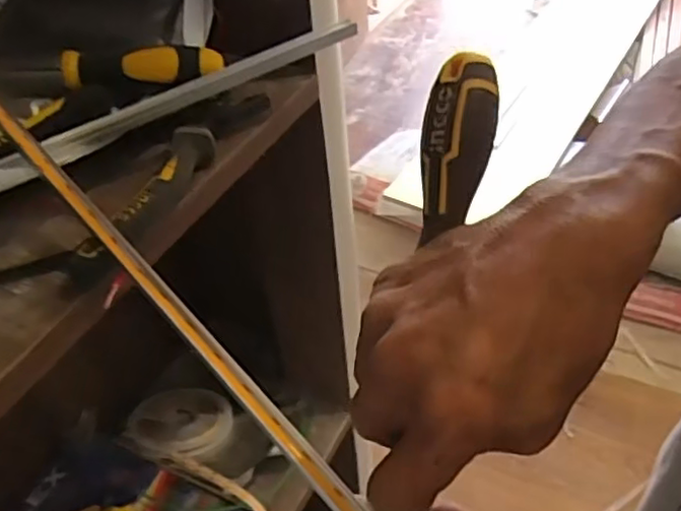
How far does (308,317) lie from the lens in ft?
2.853

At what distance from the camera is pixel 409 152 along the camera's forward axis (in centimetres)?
202.5

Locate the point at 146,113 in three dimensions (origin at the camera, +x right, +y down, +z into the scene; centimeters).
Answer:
(-12.4, -9.1, 42.1)

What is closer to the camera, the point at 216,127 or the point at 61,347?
the point at 61,347

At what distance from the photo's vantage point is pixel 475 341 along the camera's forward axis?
225 millimetres

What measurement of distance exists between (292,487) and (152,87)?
0.518m

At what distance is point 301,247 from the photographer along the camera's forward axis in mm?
812

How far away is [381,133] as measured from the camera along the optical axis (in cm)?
237.3

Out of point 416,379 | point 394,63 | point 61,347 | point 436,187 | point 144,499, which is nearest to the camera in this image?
point 416,379

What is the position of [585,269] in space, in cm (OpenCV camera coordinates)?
(8.8, 0.5, 23.3)

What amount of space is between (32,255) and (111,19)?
0.223 metres

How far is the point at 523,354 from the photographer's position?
222mm

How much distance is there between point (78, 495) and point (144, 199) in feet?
1.632

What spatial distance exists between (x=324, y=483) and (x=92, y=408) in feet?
1.908

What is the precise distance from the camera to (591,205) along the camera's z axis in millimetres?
248

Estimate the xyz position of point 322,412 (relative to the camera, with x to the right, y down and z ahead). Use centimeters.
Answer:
(-2.4, 20.6, 85.9)

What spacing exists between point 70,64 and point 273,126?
142 mm

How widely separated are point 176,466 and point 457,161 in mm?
585

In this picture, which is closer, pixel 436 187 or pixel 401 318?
pixel 401 318

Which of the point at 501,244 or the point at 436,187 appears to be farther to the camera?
the point at 436,187

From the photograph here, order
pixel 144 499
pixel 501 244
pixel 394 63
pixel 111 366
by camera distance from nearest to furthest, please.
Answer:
pixel 501 244 → pixel 144 499 → pixel 111 366 → pixel 394 63

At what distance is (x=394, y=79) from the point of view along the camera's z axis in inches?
101.61

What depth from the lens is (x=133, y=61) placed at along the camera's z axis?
0.445 metres
